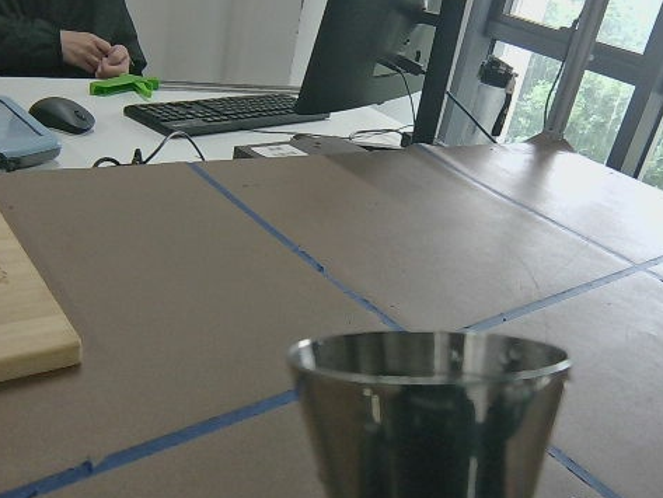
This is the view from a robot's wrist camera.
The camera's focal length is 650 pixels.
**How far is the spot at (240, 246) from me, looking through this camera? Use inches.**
24.5 in

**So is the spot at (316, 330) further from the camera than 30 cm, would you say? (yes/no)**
yes

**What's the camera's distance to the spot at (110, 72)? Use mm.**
1383 mm

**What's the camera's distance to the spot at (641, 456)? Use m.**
0.456 m

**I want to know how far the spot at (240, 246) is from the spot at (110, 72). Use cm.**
92.5 cm

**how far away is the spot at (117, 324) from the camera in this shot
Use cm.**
47.6 cm

